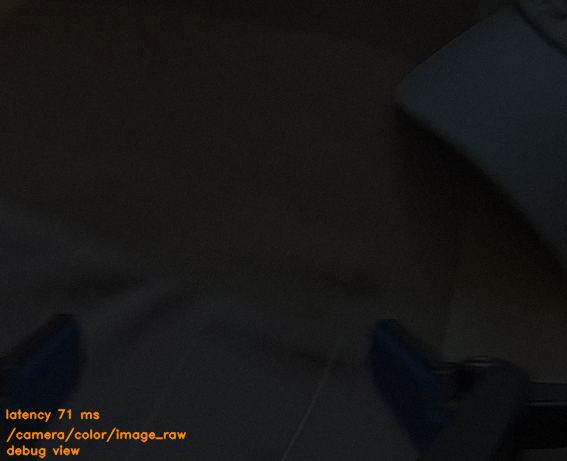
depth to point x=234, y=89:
27.4 cm
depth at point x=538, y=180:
21.6 cm
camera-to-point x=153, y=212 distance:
23.3 cm
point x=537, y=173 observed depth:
21.7 cm
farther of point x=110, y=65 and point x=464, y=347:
point x=110, y=65
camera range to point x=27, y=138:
25.2 cm
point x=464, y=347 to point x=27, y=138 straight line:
19.1 cm
